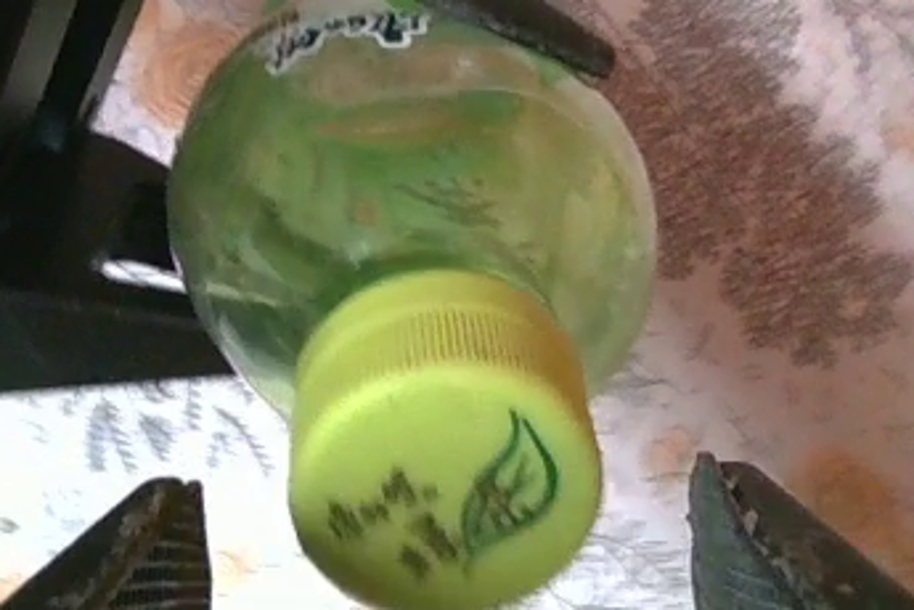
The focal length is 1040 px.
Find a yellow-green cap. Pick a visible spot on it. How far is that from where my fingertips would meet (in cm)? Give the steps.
Where the fingertips would meet: at (449, 520), depth ≈ 9.6 cm
Yellow-green cap: at (443, 462), depth ≈ 8.4 cm
Ahead = object depth - fingertip depth = 8.4 - 9.6 = -1.2 cm
Right of the fingertips ≈ -0.1 cm
Down from the fingertips ≈ -0.9 cm
Distance = √(ahead² + right² + down²) = √((-1.2)² + (-0.1)² + (-0.9)²) = 1.5 cm
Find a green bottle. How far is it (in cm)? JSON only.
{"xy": [414, 205], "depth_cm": 11.2}
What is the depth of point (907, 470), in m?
0.299
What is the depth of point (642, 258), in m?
0.131
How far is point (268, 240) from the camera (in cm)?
11.8
